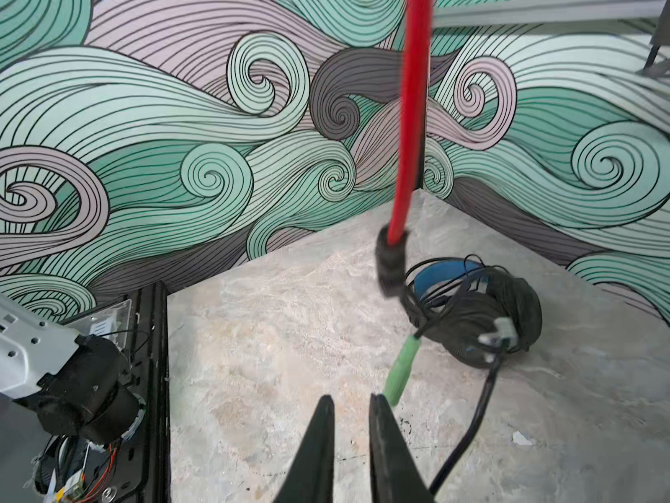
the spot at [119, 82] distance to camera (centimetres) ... 49.8
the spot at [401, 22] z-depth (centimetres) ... 63.8
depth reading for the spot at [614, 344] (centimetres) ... 40.1
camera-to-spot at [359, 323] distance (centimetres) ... 50.7
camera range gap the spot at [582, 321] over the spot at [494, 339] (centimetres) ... 7.7
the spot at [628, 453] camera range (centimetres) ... 30.9
